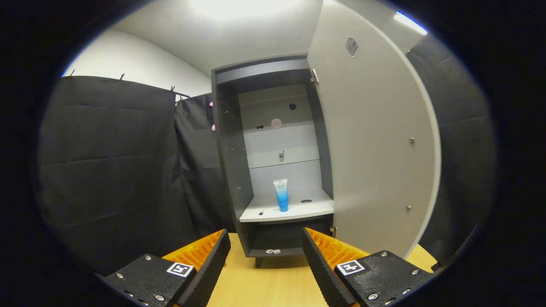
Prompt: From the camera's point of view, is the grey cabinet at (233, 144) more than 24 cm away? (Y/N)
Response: Y

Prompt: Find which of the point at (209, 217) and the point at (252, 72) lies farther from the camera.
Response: point at (209, 217)

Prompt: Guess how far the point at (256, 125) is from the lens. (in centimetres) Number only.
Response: 75.1

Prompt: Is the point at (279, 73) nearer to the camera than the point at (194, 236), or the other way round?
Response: point at (279, 73)

